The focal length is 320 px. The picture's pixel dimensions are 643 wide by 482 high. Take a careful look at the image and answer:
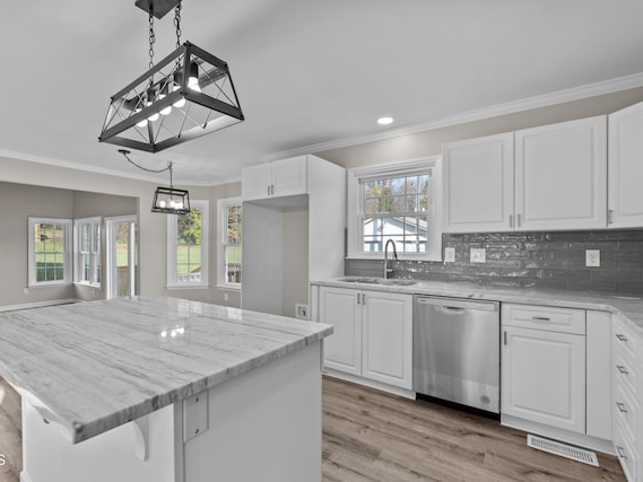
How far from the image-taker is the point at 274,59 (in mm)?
2207

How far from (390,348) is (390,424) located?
624mm

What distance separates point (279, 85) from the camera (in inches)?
101

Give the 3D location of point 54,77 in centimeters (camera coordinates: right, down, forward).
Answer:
(-196, -121, 245)

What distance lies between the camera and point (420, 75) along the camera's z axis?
237cm

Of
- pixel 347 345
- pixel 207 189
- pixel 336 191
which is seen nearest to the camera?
pixel 347 345

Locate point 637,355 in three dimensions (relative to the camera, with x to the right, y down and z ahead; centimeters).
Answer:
(152, 55, 152)

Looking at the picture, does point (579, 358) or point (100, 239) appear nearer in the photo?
point (579, 358)

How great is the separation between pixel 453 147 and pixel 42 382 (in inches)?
117

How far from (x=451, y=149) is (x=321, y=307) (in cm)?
194

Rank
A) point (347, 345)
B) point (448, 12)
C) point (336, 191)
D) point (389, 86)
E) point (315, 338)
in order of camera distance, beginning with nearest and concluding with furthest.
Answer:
point (315, 338) < point (448, 12) < point (389, 86) < point (347, 345) < point (336, 191)

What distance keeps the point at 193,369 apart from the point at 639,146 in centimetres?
280

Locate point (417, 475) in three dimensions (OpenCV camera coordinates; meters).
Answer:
(0.56, 1.36, 1.87)

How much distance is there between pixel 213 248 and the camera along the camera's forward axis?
6.29 meters

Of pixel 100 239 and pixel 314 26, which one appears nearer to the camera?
pixel 314 26

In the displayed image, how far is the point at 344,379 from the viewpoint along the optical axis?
3202mm

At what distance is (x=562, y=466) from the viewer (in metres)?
1.92

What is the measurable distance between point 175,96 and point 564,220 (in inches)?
103

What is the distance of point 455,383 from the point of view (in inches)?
99.0

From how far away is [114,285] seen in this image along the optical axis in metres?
6.83

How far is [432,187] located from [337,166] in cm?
109

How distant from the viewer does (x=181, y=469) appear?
2.96ft

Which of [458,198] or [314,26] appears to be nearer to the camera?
[314,26]
